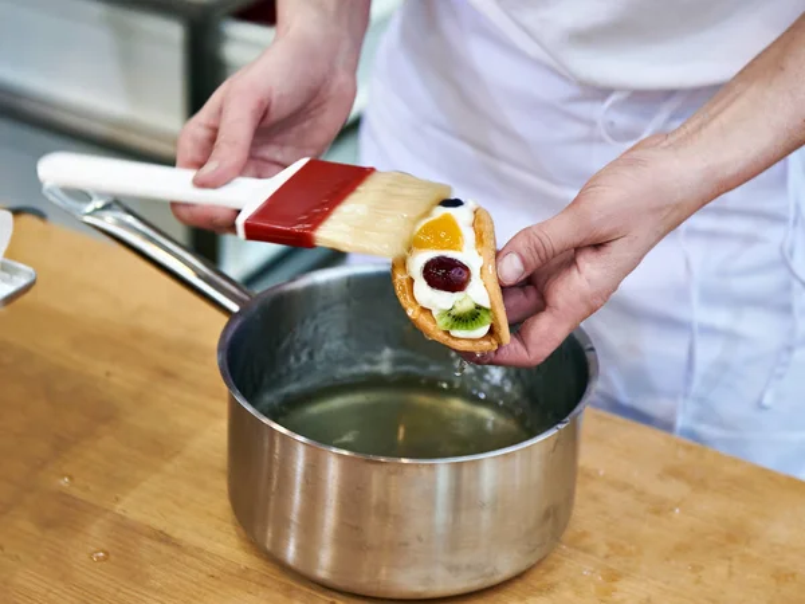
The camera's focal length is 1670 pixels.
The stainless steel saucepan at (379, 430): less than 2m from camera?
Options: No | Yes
Yes
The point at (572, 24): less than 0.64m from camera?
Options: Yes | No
No
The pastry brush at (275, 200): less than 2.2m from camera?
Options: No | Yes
Yes
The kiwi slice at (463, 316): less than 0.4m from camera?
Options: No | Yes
No
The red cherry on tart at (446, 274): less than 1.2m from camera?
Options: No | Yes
Yes
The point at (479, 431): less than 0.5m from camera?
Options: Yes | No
No
